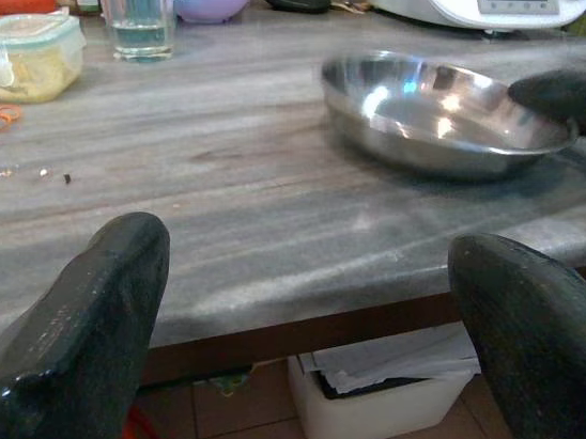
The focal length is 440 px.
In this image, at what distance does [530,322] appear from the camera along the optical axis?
73 mm

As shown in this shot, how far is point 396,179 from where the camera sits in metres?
0.23

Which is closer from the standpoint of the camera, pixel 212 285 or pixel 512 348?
pixel 512 348

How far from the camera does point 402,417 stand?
79.2 cm

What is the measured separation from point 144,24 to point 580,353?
427 mm

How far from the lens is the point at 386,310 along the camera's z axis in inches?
6.74

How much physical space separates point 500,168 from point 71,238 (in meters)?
0.20

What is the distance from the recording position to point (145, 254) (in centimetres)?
8.3

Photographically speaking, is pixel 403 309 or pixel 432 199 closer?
pixel 403 309

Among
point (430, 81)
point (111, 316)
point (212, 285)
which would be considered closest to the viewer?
point (111, 316)

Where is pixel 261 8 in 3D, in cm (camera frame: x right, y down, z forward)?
(-4.7, -32.0, 64.9)

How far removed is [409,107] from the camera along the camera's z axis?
0.30 metres

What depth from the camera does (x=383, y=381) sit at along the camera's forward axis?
0.69 meters

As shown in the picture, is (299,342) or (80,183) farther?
(80,183)

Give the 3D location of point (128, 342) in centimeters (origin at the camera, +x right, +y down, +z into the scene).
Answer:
(-2.8, 2.1, 7.4)

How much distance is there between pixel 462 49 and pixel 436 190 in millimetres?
331

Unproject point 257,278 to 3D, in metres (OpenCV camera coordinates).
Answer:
(-0.014, 0.023, 0.167)

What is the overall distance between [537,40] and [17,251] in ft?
1.95

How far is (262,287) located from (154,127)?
16.4 cm

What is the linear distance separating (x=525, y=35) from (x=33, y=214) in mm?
596

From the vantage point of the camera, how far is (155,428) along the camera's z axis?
0.84 metres

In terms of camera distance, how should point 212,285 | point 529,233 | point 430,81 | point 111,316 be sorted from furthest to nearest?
point 430,81 → point 529,233 → point 212,285 → point 111,316

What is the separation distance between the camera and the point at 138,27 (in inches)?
15.51
